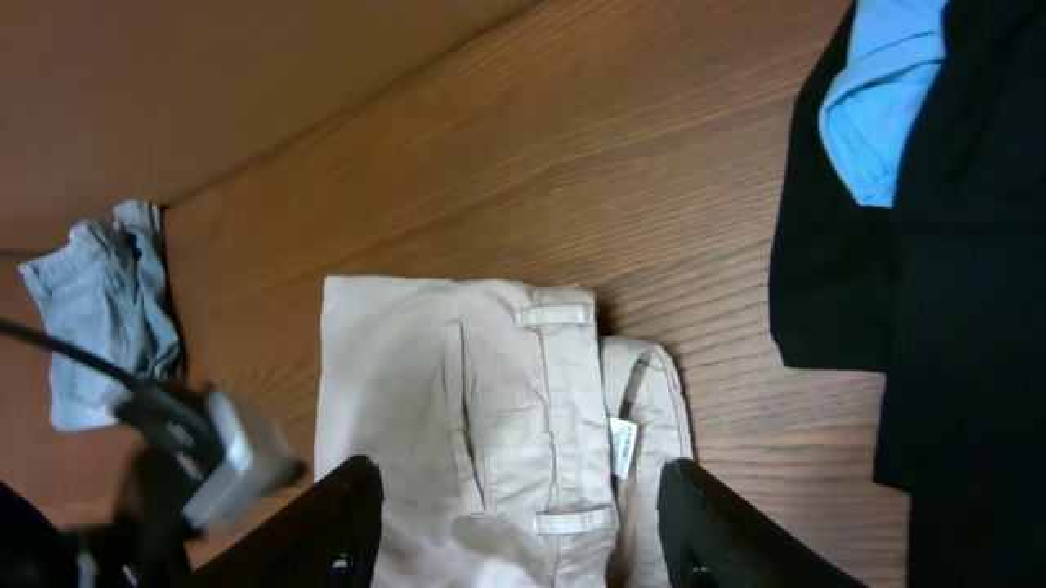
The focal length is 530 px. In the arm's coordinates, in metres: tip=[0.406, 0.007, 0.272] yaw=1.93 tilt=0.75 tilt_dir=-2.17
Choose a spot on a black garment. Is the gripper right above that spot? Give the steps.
Black garment: pixel (909, 283)
Spot straight below the gripper: (729, 410)
Offset right in the picture: about 0.098 m
Offset up in the picture: about 0.070 m
Picture right, in the arm's axes = (cos(yaw), sin(yaw)) = (cos(1.93), sin(1.93)) = (-0.352, 0.936)
Picture up, in the arm's axes = (-sin(yaw), cos(yaw)) = (-0.936, -0.352)
Move = offset right * picture right + offset up * picture up = 0.098 * (-0.352, 0.936) + 0.070 * (-0.936, -0.352) = (-0.100, 0.067) m
New position = tip + move = (0.406, 0.007) + (-0.100, 0.067) = (0.306, 0.074) m
Distance to move = sqrt((-0.100)^2 + 0.067^2) = 0.120 m
Lined up (within 0.02 m)? 0.120 >= 0.02, so no
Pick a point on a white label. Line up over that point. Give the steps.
White label: pixel (623, 430)
Spot straight below the gripper: (729, 410)
Offset right in the picture: about -0.063 m
Offset up in the picture: about -0.014 m
Picture right, in the arm's axes = (cos(yaw), sin(yaw)) = (cos(1.93), sin(1.93)) = (-0.352, 0.936)
Picture up, in the arm's axes = (-sin(yaw), cos(yaw)) = (-0.936, -0.352)
Move = offset right * picture right + offset up * picture up = -0.063 * (-0.352, 0.936) + (-0.014) * (-0.936, -0.352) = (0.035, -0.054) m
New position = tip + move = (0.406, 0.007) + (0.035, -0.054) = (0.441, -0.047) m
Distance to move = sqrt(0.035^2 + (-0.054)^2) = 0.064 m
Lined up before the move (within 0.02 m)? 0.064 >= 0.02, so no
